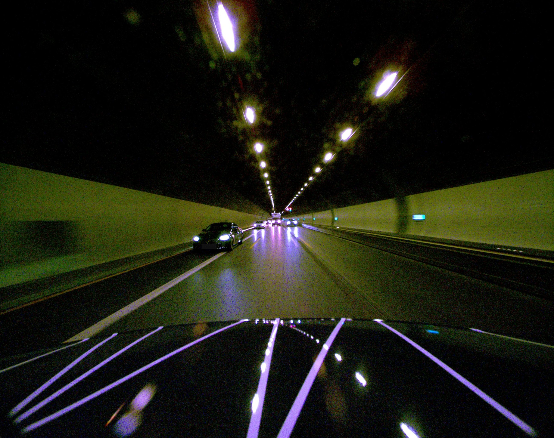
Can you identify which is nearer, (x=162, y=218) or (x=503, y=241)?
(x=503, y=241)

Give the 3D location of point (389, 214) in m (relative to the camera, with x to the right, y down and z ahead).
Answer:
(10.10, -0.57, 17.72)

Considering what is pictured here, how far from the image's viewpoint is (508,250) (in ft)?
26.7

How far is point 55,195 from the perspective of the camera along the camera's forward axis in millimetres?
5865

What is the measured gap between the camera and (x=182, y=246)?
12318 millimetres

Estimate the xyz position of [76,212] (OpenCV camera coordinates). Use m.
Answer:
(-6.78, -0.28, 6.54)

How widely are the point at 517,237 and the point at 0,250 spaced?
17042 mm

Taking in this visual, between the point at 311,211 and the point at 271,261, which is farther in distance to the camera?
the point at 311,211

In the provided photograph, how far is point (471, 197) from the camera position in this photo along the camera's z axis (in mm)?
10011

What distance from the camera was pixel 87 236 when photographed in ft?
22.6

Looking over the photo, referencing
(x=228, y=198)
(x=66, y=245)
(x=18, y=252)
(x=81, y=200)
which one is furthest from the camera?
(x=228, y=198)

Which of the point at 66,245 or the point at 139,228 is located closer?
the point at 66,245

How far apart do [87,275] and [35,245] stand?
56.9 inches

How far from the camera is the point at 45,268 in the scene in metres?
5.49

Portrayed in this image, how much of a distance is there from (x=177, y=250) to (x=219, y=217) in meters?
11.5

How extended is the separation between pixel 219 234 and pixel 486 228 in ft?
43.0

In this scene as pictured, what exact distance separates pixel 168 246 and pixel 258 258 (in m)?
6.29

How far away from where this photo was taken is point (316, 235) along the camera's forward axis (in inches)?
739

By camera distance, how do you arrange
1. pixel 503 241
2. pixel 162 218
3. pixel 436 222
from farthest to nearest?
1. pixel 436 222
2. pixel 162 218
3. pixel 503 241

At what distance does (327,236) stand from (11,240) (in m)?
16.6

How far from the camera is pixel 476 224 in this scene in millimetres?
9847

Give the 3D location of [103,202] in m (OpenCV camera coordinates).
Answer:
(-6.73, -0.70, 7.50)

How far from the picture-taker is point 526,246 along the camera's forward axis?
780 cm
